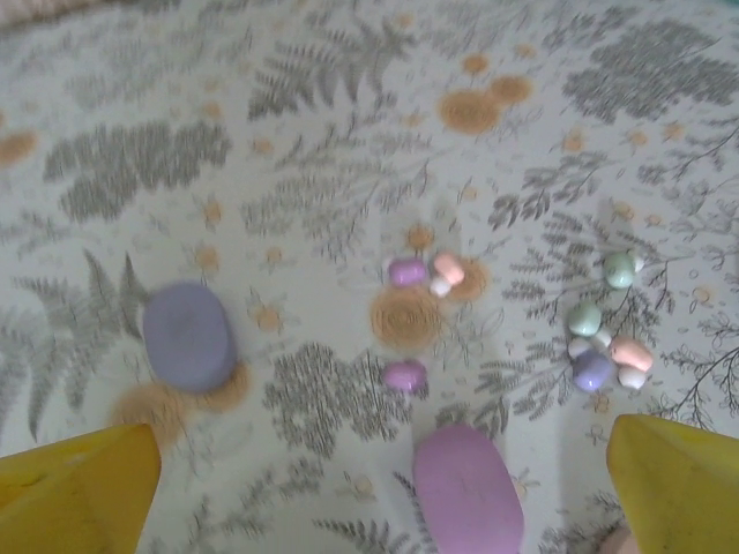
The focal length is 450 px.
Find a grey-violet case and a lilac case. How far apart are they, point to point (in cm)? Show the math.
Grey-violet case: pixel (188, 336), depth ≈ 22.5 cm
Lilac case: pixel (468, 492), depth ≈ 18.9 cm
Offset in the image plane ≈ 14.6 cm
Depth offset = 22.5 - 18.9 = 3.6 cm
Straight-line distance = √(offset in the image plane² + depth offset²) = √(14.6² + 3.6²) = 15.0 cm
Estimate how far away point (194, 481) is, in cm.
21.7
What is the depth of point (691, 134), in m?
0.32
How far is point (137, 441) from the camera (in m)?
0.09
